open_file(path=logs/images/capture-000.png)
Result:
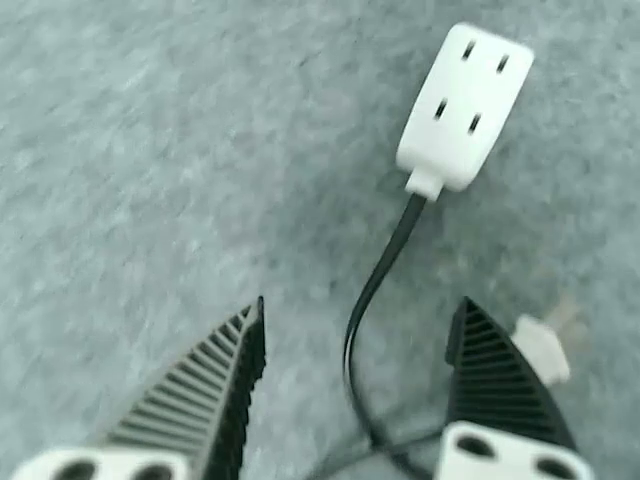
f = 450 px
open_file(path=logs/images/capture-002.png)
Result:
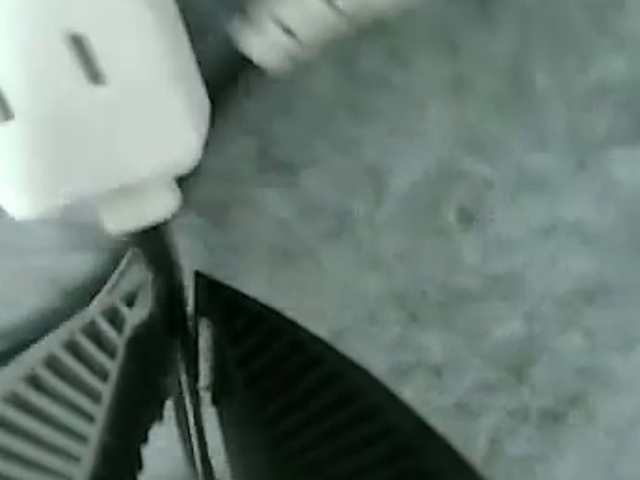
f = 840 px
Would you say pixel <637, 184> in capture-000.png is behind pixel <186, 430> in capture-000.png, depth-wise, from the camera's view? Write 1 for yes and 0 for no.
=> 1
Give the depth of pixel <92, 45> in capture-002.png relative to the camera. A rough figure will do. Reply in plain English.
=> Looking through the camera, pixel <92, 45> in capture-002.png is about 9 cm away.
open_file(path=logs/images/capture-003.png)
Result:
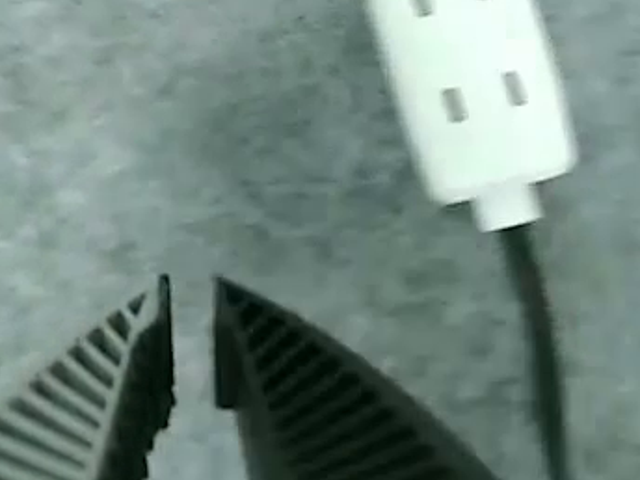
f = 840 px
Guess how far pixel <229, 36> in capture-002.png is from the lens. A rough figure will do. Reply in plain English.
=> Along the camera's viewing axis, pixel <229, 36> in capture-002.png is 10 cm out.
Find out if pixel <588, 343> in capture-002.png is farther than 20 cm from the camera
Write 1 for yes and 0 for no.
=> 0
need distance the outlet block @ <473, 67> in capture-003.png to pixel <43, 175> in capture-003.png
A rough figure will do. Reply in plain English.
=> The distance of the outlet block @ <473, 67> in capture-003.png from pixel <43, 175> in capture-003.png is about 8 cm.
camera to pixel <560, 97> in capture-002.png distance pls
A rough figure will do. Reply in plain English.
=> In camera coordinates, pixel <560, 97> in capture-002.png has a depth of 11 cm.
